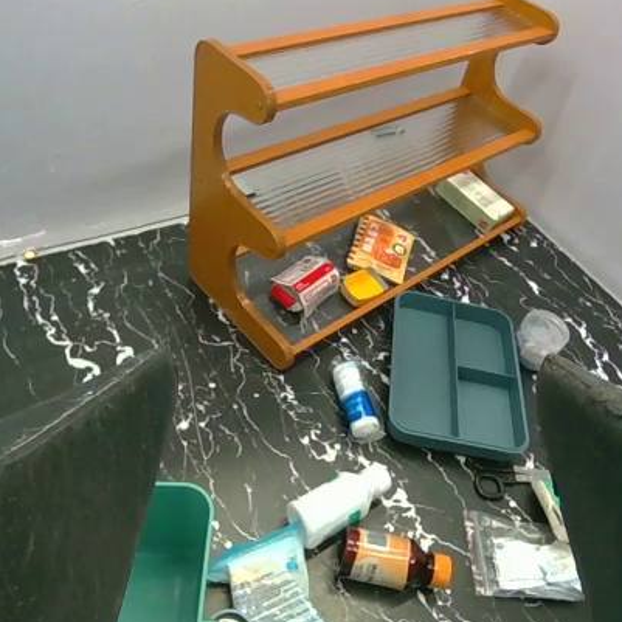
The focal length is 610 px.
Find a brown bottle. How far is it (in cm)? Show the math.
Position in the image: (379, 559)
Endpoints: (342, 550), (451, 574)
Size in the image = sqrt((451 - 342)^2 + (574 - 550)^2) = 112 px
Actual size: about 10.1 cm
Distance = focal length * actual size / size in the image = 610 * 10.1 / 112 = 55.0 cm
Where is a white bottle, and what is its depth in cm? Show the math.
Position in the image: (337, 504)
Endpoints: (329, 481), (355, 522)
Size in the image = sqrt((355 - 329)^2 + (522 - 481)^2) = 49 px
Actual size: about 4.3 cm
Distance = focal length * actual size / size in the image = 610 * 4.3 / 49 = 53.5 cm
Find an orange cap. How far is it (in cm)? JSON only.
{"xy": [441, 562], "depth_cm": 53.7}
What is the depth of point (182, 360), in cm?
66.5
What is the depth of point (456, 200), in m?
0.95
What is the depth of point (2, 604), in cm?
7.9
